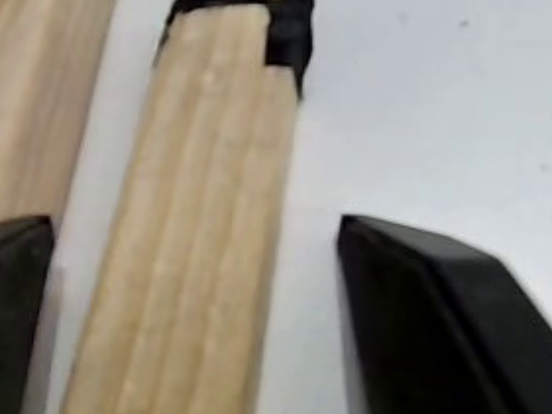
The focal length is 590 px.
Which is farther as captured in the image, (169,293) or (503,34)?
(503,34)

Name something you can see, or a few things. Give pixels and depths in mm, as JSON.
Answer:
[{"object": "short crossbar", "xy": [179, 303], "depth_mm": 88}]

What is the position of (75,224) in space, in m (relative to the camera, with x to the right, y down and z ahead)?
(-0.039, 0.003, 0.113)

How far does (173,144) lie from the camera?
103 millimetres

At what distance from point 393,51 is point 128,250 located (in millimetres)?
61

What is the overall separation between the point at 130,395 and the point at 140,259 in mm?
21

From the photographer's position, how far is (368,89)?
4.44 inches

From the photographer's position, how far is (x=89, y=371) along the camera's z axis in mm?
84

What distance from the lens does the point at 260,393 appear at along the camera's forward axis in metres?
0.094

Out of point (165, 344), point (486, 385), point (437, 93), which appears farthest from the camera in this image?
point (437, 93)

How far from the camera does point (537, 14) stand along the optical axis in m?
0.119

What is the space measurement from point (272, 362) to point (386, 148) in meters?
0.041

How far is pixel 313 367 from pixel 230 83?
5.1 cm

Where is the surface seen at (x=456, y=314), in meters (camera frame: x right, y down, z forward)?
(0.019, 0.012, 0.068)

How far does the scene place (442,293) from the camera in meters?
0.071

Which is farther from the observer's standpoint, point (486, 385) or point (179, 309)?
point (179, 309)

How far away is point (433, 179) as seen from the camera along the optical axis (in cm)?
10.4

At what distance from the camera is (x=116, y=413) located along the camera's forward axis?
0.265ft
